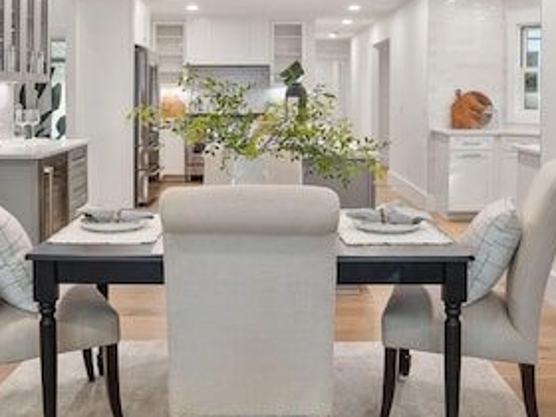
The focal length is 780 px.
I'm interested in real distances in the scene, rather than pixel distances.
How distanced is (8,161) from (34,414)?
7.26 ft

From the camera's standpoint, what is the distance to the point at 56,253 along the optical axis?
8.35ft

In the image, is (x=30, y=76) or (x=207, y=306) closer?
(x=207, y=306)

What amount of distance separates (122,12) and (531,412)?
22.1 ft

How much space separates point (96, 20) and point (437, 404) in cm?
641

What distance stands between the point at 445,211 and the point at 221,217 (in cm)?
630

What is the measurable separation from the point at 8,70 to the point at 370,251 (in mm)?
3483

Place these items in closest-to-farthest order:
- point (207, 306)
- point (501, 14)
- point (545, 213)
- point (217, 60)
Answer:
point (207, 306) → point (545, 213) → point (501, 14) → point (217, 60)

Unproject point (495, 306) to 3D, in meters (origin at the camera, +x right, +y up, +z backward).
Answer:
(0.80, -0.36, -2.90)

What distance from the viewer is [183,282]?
2219 millimetres

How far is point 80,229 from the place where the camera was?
2974mm

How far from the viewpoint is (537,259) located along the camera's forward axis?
271 centimetres

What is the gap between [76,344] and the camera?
2744 mm

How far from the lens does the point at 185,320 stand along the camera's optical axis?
2251 mm

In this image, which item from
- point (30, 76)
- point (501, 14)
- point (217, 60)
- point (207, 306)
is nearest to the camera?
point (207, 306)

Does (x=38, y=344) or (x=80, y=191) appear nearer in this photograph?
(x=38, y=344)

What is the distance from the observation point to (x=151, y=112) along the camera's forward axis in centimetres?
294

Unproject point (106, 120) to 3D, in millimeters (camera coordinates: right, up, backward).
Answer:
(-1888, 973, -8443)

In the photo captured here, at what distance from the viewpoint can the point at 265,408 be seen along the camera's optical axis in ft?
7.60

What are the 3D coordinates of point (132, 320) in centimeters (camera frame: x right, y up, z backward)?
(-84, -64, -451)

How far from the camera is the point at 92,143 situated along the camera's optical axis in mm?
8517

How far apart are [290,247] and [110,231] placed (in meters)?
0.98
